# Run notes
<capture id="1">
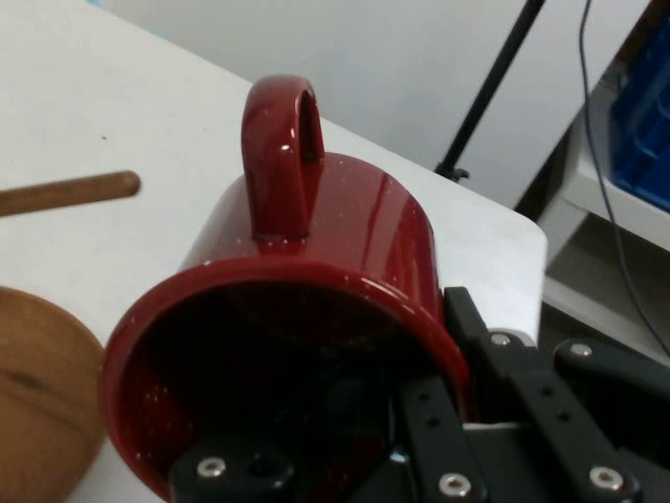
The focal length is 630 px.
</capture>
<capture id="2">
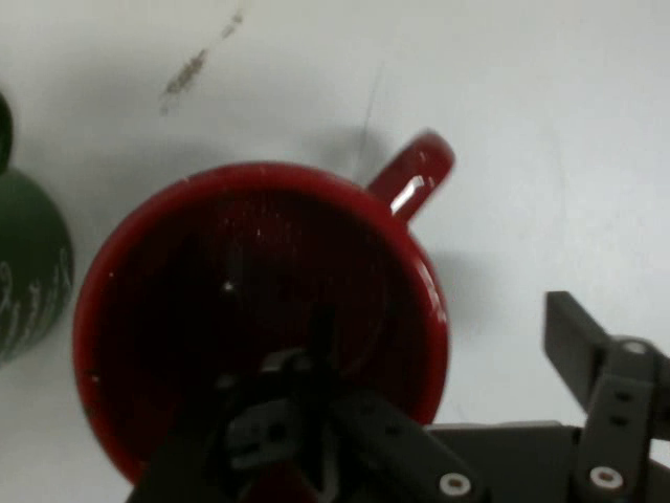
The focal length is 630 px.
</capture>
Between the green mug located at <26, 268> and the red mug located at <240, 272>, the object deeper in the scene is the red mug.
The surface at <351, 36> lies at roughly 24.1 centimetres from the camera.
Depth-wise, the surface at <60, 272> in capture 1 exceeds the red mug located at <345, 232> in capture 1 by 24.8 centimetres.
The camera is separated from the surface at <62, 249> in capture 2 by 23.0 centimetres.
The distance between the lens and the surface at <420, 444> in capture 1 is 10.5 centimetres.
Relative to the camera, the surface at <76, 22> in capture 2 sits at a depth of 23.5 centimetres.
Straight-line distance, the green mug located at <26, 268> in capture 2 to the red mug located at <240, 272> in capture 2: 7.2 centimetres.
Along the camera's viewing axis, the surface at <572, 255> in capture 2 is 25.7 centimetres out.
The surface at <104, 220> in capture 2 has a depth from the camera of 24.4 centimetres.
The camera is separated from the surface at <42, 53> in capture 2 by 23.6 centimetres.
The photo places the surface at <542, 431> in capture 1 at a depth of 10.5 centimetres.
